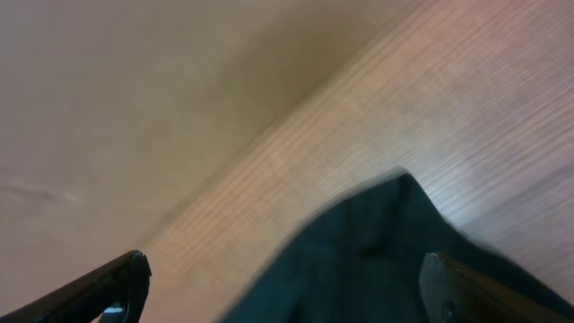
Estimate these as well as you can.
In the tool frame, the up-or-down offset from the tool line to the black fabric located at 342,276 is 10.5 cm down.
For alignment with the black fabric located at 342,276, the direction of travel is right.
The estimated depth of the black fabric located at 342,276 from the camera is 22.5 cm.
